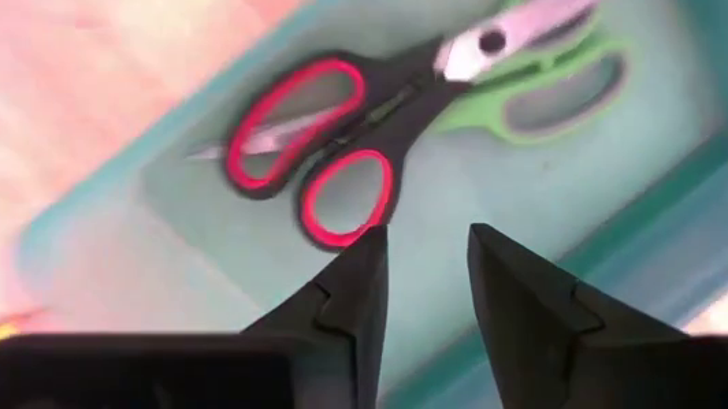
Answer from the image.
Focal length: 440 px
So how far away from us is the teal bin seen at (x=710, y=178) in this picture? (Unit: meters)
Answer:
0.219m.
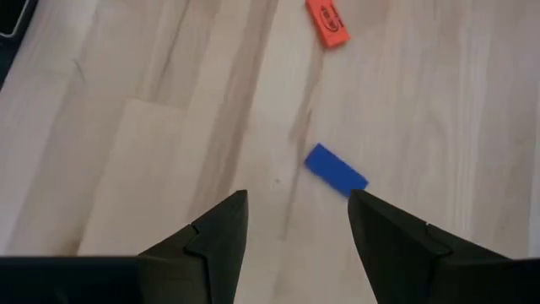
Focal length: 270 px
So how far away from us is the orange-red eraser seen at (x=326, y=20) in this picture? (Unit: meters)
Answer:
0.221m.
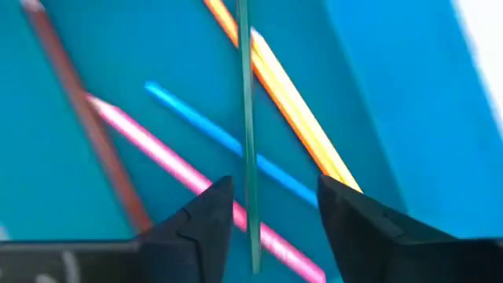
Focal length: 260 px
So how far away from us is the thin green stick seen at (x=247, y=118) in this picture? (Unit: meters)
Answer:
0.144m.
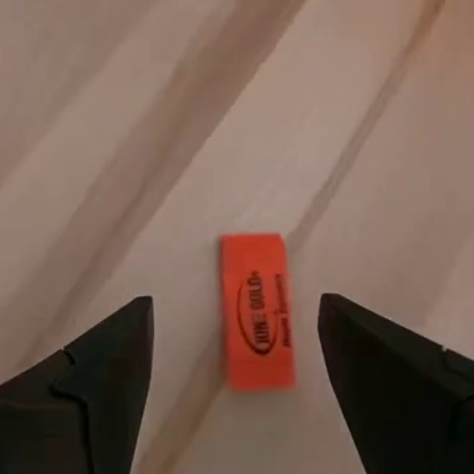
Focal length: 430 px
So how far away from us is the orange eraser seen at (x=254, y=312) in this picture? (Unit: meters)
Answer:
0.129m.
